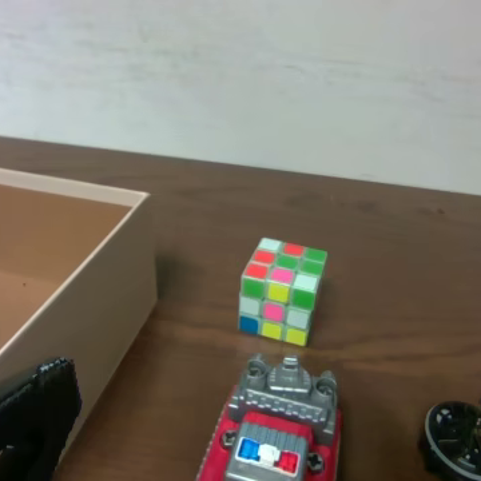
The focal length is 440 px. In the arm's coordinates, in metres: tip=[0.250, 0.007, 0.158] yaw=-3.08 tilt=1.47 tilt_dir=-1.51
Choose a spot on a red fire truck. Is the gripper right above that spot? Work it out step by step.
Red fire truck: at (277, 428)
Where the gripper would land: below the picture
Error right in the picture ≈ 0.005 m
Error up in the picture ≈ 0.061 m
Picture right, in the arm's axes = (cos(yaw), sin(yaw)) = (cos(-3.08), sin(-3.08)) = (-0.998, -0.062)
Picture up, in the arm's axes = (-sin(yaw), cos(yaw)) = (0.062, -0.998)
Move = error right × picture right + error up × picture up = 0.005 × (-0.998, -0.062) + 0.061 × (0.062, -0.998) = (-0.001, -0.061) m
Goal = tip + move = (0.250, 0.007) + (-0.001, -0.061) = (0.249, -0.054) m
Length of the move = √((-0.001)² + (-0.061)²) = 0.061 m
Lined up (within 0.02 m)? 0.061 ≥ 0.02, so no
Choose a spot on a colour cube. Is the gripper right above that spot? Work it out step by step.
Colour cube: at (281, 289)
Where the gripper would land: below the picture
Error right in the picture ≈ 0.007 m
Error up in the picture ≈ 0.186 m
Picture right, in the arm's axes = (cos(yaw), sin(yaw)) = (cos(-3.08), sin(-3.08)) = (-0.998, -0.062)
Picture up, in the arm's axes = (-sin(yaw), cos(yaw)) = (0.062, -0.998)
Move = error right × picture right + error up × picture up = 0.007 × (-0.998, -0.062) + 0.186 × (0.062, -0.998) = (0.005, -0.186) m
Goal = tip + move = (0.250, 0.007) + (0.005, -0.186) = (0.255, -0.179) m
Length of the move = √(0.005² + (-0.186)²) = 0.186 m
Lined up (within 0.02 m)? 0.186 ≥ 0.02, so no
